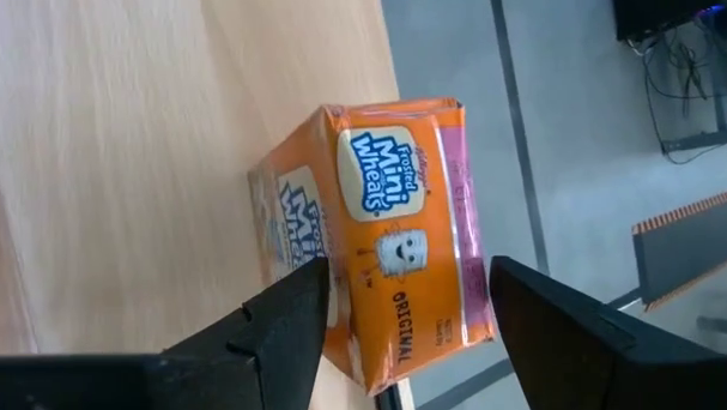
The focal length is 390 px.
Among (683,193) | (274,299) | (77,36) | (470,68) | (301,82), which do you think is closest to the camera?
(274,299)

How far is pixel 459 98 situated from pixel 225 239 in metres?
1.528

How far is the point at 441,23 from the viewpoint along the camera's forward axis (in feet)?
5.113

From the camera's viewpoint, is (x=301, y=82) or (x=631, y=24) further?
(x=631, y=24)

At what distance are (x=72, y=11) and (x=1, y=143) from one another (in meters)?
0.062

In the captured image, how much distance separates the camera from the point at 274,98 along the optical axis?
20.7 centimetres

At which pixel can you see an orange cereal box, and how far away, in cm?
[393,229], 9.2 cm

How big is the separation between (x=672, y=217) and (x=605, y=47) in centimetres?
112.7

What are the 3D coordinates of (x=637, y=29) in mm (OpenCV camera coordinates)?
(1535, -982, 2101)

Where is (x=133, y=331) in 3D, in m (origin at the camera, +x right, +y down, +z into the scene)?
(-0.101, 0.056, 0.173)

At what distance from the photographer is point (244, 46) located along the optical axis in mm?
201

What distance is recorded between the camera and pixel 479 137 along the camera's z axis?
1617 millimetres

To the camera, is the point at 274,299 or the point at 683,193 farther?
the point at 683,193

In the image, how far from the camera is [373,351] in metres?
0.091

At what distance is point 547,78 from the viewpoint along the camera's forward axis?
6.038 feet

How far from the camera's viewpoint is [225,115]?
0.195m

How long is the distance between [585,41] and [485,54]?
75.5 cm

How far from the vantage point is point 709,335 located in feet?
7.923
